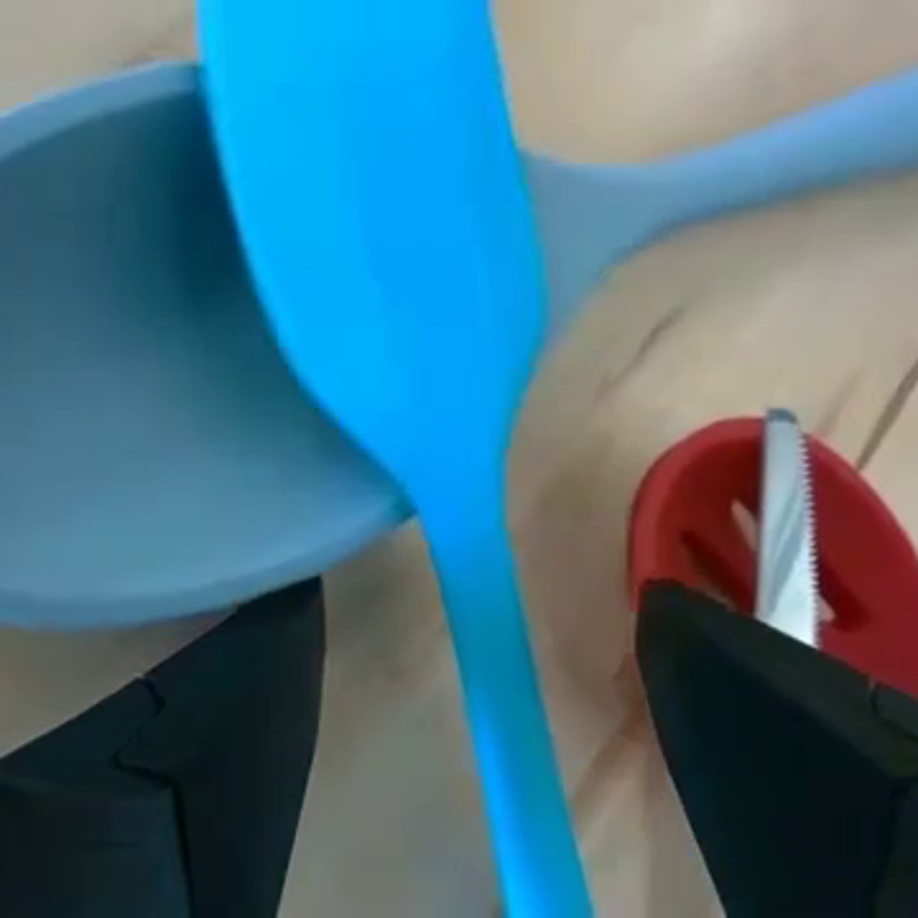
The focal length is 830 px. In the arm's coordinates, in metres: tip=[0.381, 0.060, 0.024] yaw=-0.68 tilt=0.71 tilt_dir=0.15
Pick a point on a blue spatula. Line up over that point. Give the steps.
Blue spatula: at (368, 156)
Going straight down, the gripper lands at: (484, 610)
Offset right in the image ≈ -0.029 m
Offset up in the image ≈ 0.045 m
Image right, in the arm's axes = (cos(yaw), sin(yaw)) = (cos(-0.68), sin(-0.68)) = (0.778, -0.629)
Image up, in the arm's axes = (-sin(yaw), cos(yaw)) = (0.629, 0.778)
Move = offset right * image right + offset up * image up = -0.029 * (0.778, -0.629) + 0.045 * (0.629, 0.778) = (0.006, 0.053) m
New position = tip + move = (0.381, 0.060) + (0.006, 0.053) = (0.387, 0.113) m
Distance to move = sqrt(0.006^2 + 0.053^2) = 0.053 m
Lined up before moving (within 0.02 m)? 0.053 >= 0.02, so no
